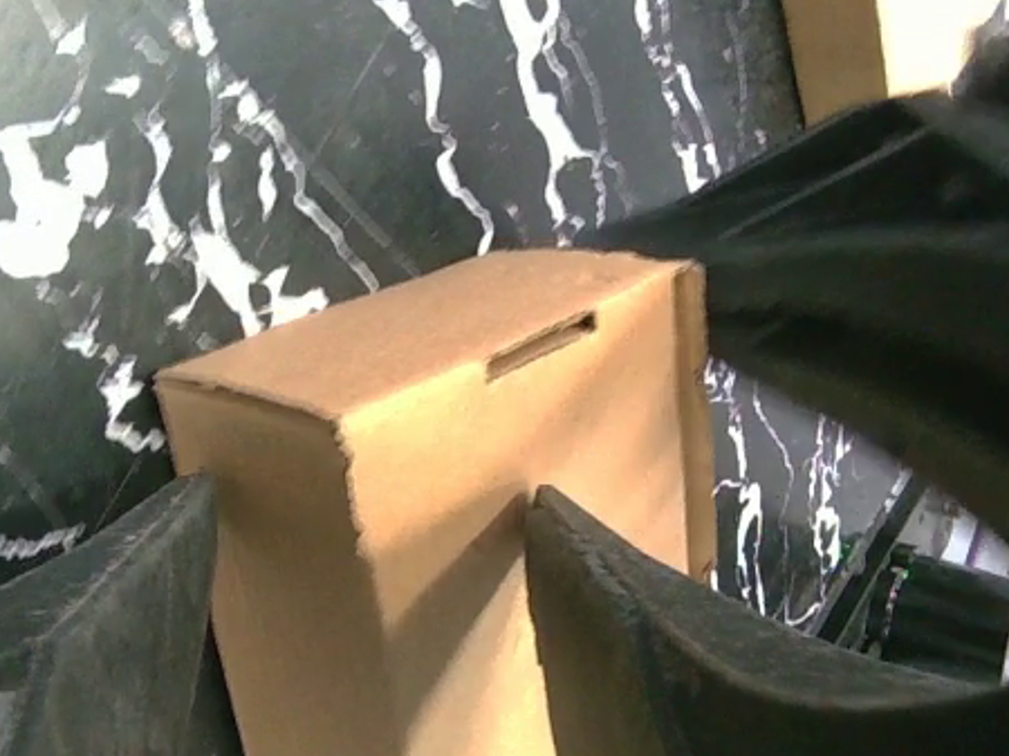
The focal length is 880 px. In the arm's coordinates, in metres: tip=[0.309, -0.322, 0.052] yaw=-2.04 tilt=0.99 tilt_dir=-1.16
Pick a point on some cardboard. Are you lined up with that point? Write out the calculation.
Cardboard: at (380, 436)
Going straight down, the gripper lands at: (365, 503)
Gap right in the picture ~ -0.015 m
Gap up in the picture ~ 0.017 m
Picture right, in the arm's axes = (cos(yaw), sin(yaw)) = (cos(-2.04), sin(-2.04)) = (-0.452, -0.892)
Picture up, in the arm's axes = (-sin(yaw), cos(yaw)) = (0.892, -0.452)
Move = gap right * picture right + gap up * picture up = -0.015 * (-0.452, -0.892) + 0.017 * (0.892, -0.452) = (0.022, 0.006) m
Goal = tip + move = (0.309, -0.322) + (0.022, 0.006) = (0.331, -0.316) m
Length of the move = sqrt(0.022**2 + 0.006**2) = 0.023 m
Lined up (within 0.02 m)? 0.023 >= 0.02, so no
